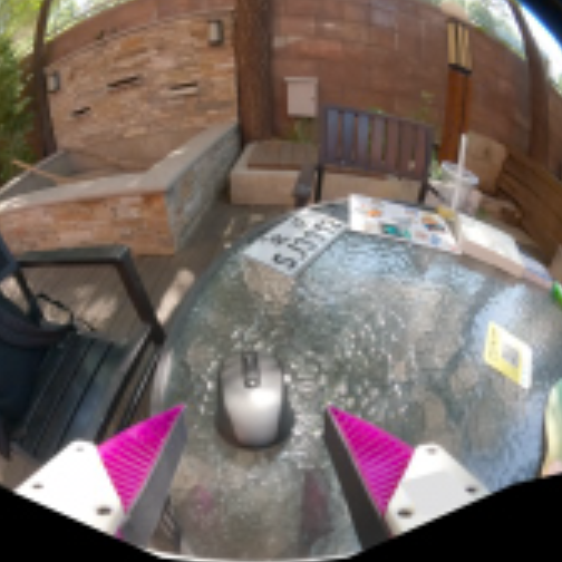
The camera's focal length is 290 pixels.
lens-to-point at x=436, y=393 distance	0.25 metres
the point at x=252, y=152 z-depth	2.40 metres
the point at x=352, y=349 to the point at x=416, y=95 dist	3.50 metres
